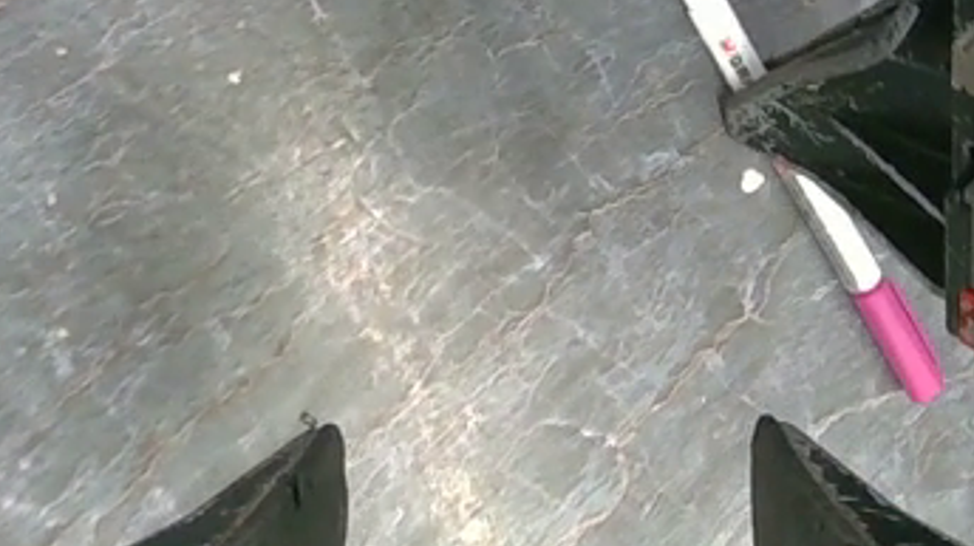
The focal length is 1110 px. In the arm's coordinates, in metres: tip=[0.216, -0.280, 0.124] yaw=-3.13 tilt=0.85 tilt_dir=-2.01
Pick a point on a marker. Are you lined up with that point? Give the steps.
Marker: at (887, 312)
Spot straight below the gripper: (321, 343)
Offset right in the picture ~ 0.161 m
Offset up in the picture ~ -0.002 m
Picture right, in the arm's axes = (cos(yaw), sin(yaw)) = (cos(-3.13), sin(-3.13)) = (-1.000, -0.012)
Picture up, in the arm's axes = (-sin(yaw), cos(yaw)) = (0.012, -1.000)
Move = offset right * picture right + offset up * picture up = 0.161 * (-1.000, -0.012) + (-0.002) * (0.012, -1.000) = (-0.161, 0.000) m
Target = tip + move = (0.216, -0.280) + (-0.161, 0.000) = (0.055, -0.280) m
Length of the move = sqrt((-0.161)**2 + 0.000**2) = 0.161 m
Lined up (within 0.02 m)? 0.161 >= 0.02, so no
